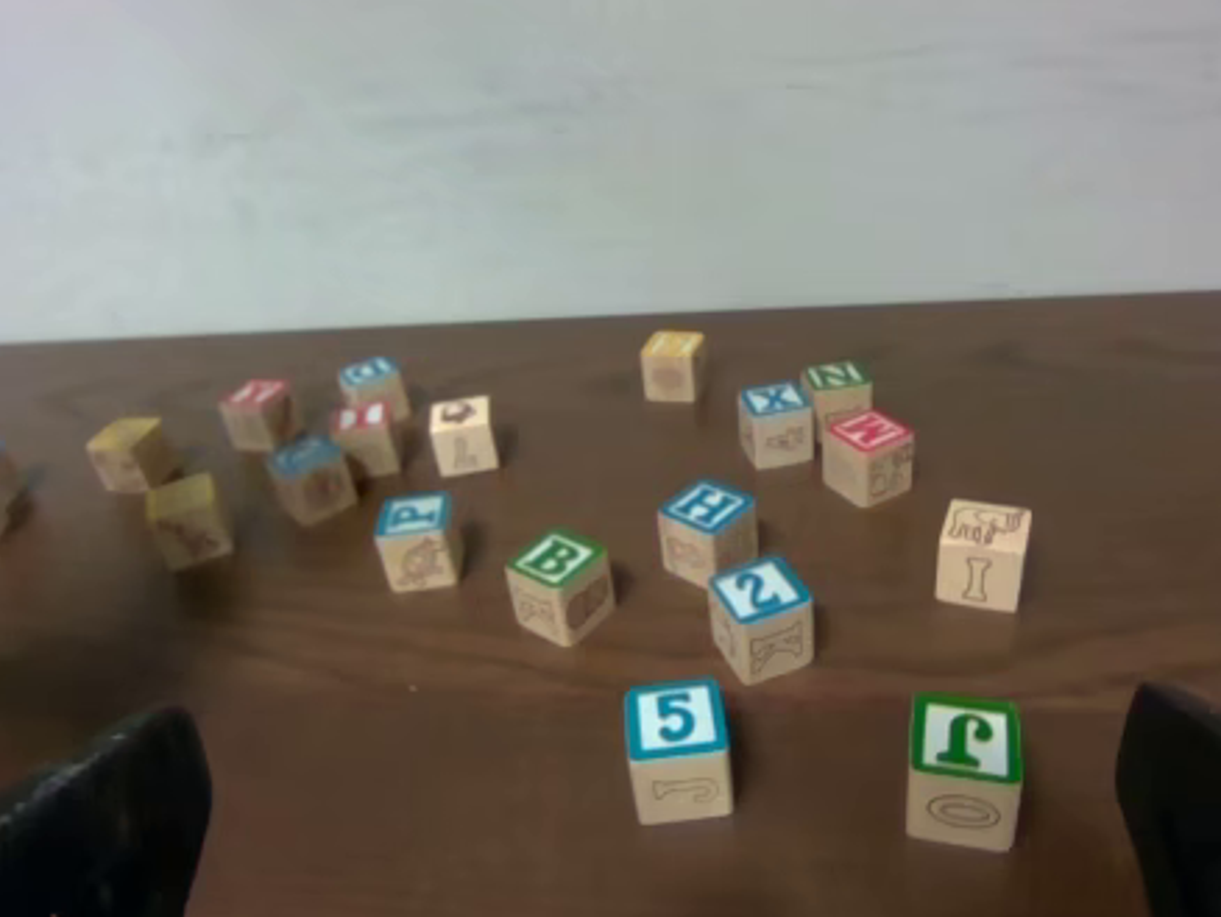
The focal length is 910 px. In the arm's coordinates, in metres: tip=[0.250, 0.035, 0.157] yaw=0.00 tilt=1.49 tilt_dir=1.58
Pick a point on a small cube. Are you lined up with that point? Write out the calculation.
Small cube: pixel (982, 539)
Where the gripper would land if lowered straight down: below the image
Error right in the image ≈ 0.109 m
Error up in the image ≈ 0.209 m
Image right, in the arm's axes = (cos(yaw), sin(yaw)) = (cos(0.00), sin(0.00)) = (1.000, 0.000)
Image up, in the arm's axes = (-sin(yaw), cos(yaw)) = (0.000, 1.000)
Move = error right × image right + error up × image up = 0.109 × (1.000, 0.000) + 0.209 × (0.000, 1.000) = (0.109, 0.209) m
Goal = tip + move = (0.250, 0.035) + (0.109, 0.209) = (0.359, 0.244) m
Length of the move = √(0.109² + 0.209²) = 0.236 m
Lined up (within 0.02 m)? 0.236 ≥ 0.02, so no
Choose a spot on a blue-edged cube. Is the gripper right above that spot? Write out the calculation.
Blue-edged cube: pixel (712, 514)
Where the gripper would land if lowered straight down: below the image
Error right in the image ≈ 0.011 m
Error up in the image ≈ 0.238 m
Image right, in the arm's axes = (cos(yaw), sin(yaw)) = (cos(0.00), sin(0.00)) = (1.000, 0.000)
Image up, in the arm's axes = (-sin(yaw), cos(yaw)) = (0.000, 1.000)
Move = error right × image right + error up × image up = 0.011 × (1.000, 0.000) + 0.238 × (0.000, 1.000) = (0.011, 0.238) m
Goal = tip + move = (0.250, 0.035) + (0.011, 0.238) = (0.261, 0.273) m
Length of the move = √(0.011² + 0.238²) = 0.238 m
Lined up (within 0.02 m)? 0.238 ≥ 0.02, so no
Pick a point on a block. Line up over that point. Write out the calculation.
Block: pixel (965, 748)
Where the gripper would land if lowered straight down: below the image
Error right in the image ≈ 0.075 m
Error up in the image ≈ 0.117 m
Image right, in the arm's axes = (cos(yaw), sin(yaw)) = (cos(0.00), sin(0.00)) = (1.000, 0.000)
Image up, in the arm's axes = (-sin(yaw), cos(yaw)) = (0.000, 1.000)
Move = error right × image right + error up × image up = 0.075 × (1.000, 0.000) + 0.117 × (0.000, 1.000) = (0.075, 0.117) m
Goal = tip + move = (0.250, 0.035) + (0.075, 0.117) = (0.325, 0.152) m
Length of the move = √(0.075² + 0.117²) = 0.139 m
Already lined up (within 0.02 m)? 0.139 ≥ 0.02, so no
